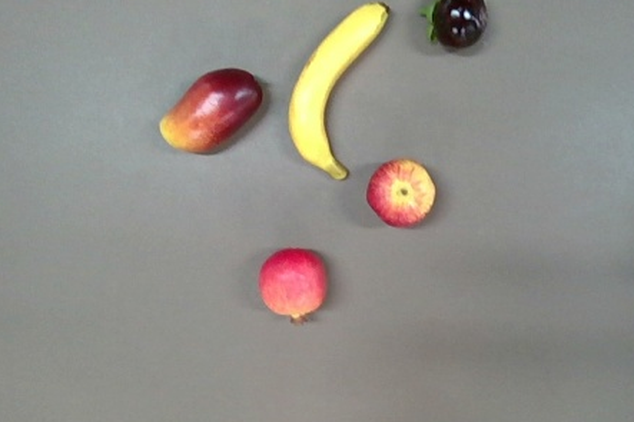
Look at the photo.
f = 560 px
<question>Which side is the dark round fruit at (460,13) on compared to the banana in the image, right or left?</question>
<answer>Right.</answer>
<question>Does the width of the red-and-yellow apple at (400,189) fall short of 5in?</question>
<answer>Yes.</answer>
<question>Up or down in the image: which way must the red-and-yellow apple move to reach the dark round fruit at (460,13)?</question>
<answer>Up.</answer>
<question>Looking at the picture, is the red-and-yellow apple down or up from the banana? Just say which.</question>
<answer>Down.</answer>
